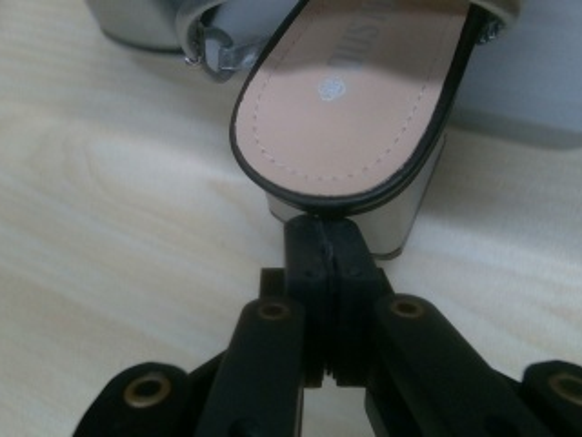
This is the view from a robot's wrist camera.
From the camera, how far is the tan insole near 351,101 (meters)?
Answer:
0.094
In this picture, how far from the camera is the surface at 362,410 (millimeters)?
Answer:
140
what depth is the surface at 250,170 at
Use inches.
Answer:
3.6
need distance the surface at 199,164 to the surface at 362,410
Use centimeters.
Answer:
11.7
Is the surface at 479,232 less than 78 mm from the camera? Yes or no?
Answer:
No
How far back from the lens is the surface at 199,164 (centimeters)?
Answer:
17.3
